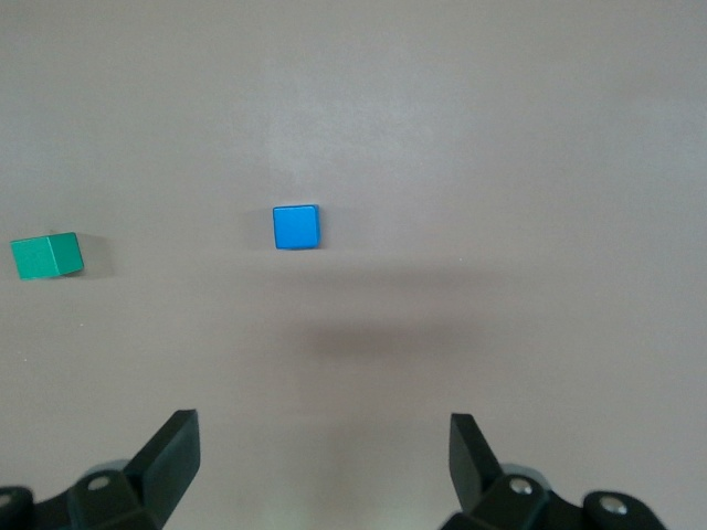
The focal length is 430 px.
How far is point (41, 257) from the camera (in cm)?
51.3
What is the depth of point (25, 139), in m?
0.537
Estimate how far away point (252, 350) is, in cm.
58.2
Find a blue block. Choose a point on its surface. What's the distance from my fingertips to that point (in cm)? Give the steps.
Where the fingertips would meet: pixel (328, 422), depth ≈ 16.4 cm
Blue block: pixel (295, 221), depth ≈ 50.4 cm
Ahead = object depth − fingertip depth = 50.4 − 16.4 = 34.0 cm
Right of the fingertips ≈ -6.1 cm
Down from the fingertips ≈ -11.3 cm
Total distance = √(ahead² + right² + down²) = √(34.0² + (-6.1)² + (-11.3)²) = 36.3 cm
